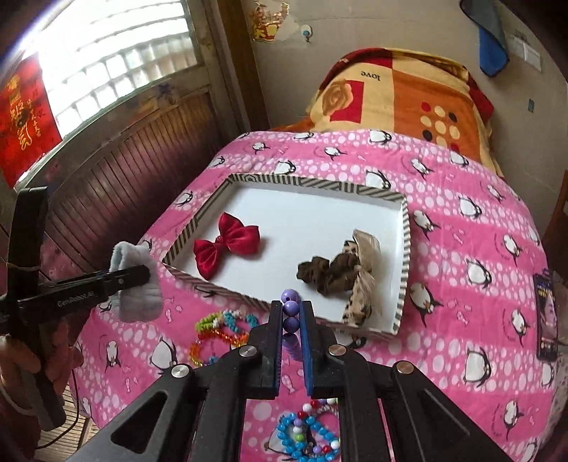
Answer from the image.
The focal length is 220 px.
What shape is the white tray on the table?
Rectangular
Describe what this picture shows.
A black gripper reaches over a table with a pink penguin-patterned cloth, where a white tray holds a red bow and a brown fabric item, with colorful beads lying nearby and an orange patterned blanket behind.
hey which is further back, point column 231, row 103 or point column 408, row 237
point column 231, row 103
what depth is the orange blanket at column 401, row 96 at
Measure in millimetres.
403
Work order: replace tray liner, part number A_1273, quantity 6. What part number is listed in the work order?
A_1273
